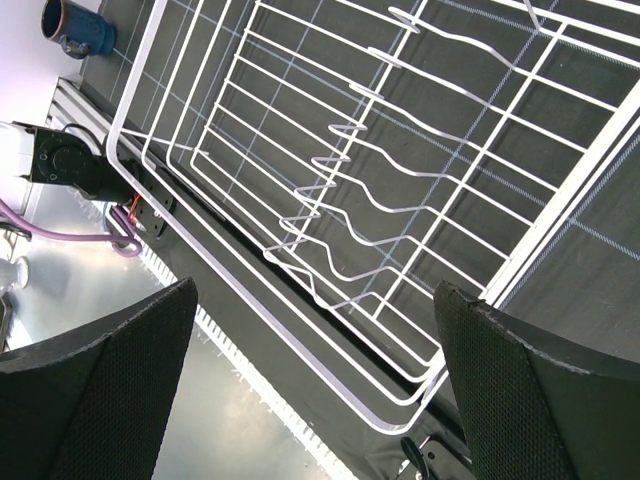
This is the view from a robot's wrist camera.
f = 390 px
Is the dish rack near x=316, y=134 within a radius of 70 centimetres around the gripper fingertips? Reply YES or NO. YES
